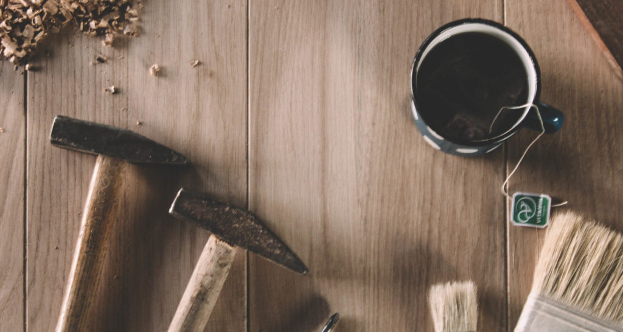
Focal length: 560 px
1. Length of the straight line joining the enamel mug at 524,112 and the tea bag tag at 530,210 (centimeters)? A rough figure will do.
Somewhere around 9cm.
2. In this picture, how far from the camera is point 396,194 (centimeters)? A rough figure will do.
Depth: 46cm.
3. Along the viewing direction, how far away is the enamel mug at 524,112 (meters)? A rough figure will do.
Estimated at 0.41m.
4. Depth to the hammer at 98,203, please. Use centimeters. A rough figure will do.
Roughly 43cm.
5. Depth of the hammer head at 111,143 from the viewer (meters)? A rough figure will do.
Approximately 0.43m.
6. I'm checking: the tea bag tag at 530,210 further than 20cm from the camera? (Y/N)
Y.
